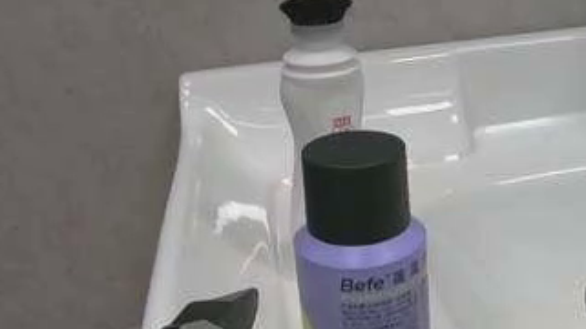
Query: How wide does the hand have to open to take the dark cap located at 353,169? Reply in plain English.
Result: Maybe 31 millimeters.
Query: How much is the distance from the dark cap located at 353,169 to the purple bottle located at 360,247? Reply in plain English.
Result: Roughly 25 millimeters in a straight line.
